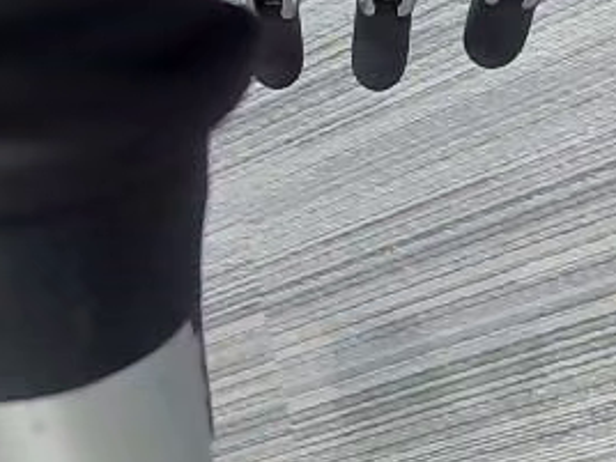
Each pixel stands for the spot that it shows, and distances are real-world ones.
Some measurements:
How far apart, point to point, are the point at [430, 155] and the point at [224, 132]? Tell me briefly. approx 23.2 cm
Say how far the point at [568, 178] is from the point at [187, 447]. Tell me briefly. Approximately 58.8 cm.
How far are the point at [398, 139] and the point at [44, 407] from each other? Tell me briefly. 62.9 cm
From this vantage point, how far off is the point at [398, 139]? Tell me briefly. Depth: 66.6 cm.
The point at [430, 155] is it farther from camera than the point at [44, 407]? yep
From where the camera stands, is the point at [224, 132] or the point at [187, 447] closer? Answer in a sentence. The point at [187, 447] is the nearer one.
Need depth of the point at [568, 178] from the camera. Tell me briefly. 59.8 cm or so.
